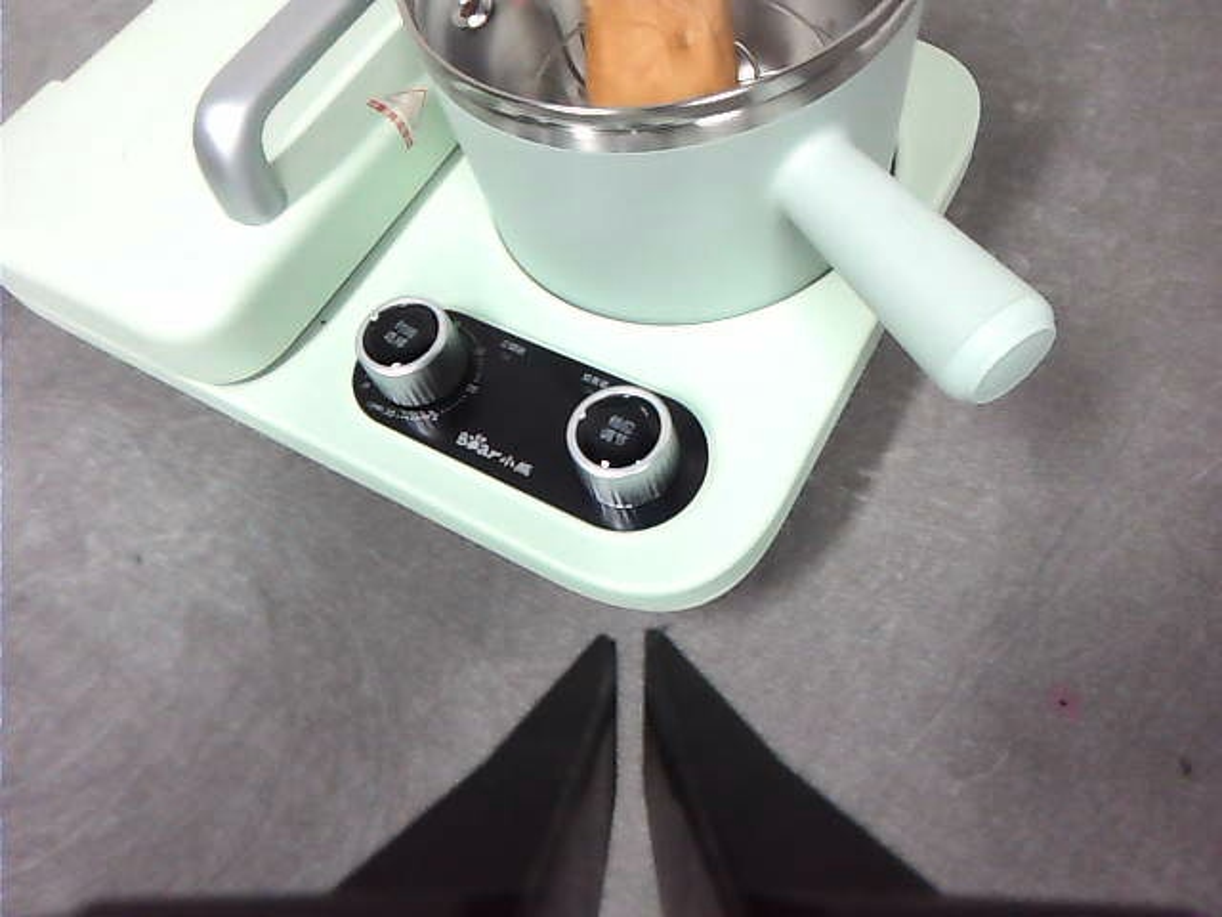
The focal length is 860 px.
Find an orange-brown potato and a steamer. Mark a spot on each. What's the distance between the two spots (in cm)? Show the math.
Orange-brown potato: at (659, 50), depth ≈ 25.9 cm
Steamer: at (667, 191), depth ≈ 24.4 cm
Gap in the image plane ≈ 4.7 cm
Depth gap = 25.9 - 24.4 = 1.5 cm
Straight-line distance = √(gap in the image plane² + depth gap²) = √(4.7² + 1.5²) = 4.9 cm
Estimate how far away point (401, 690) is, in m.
0.31
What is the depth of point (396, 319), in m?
0.29
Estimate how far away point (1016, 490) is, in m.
0.32
